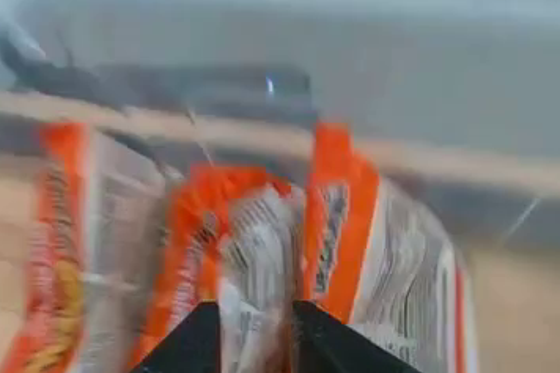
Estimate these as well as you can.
the packet at pixel (101,184) left/right of gripper	Left.
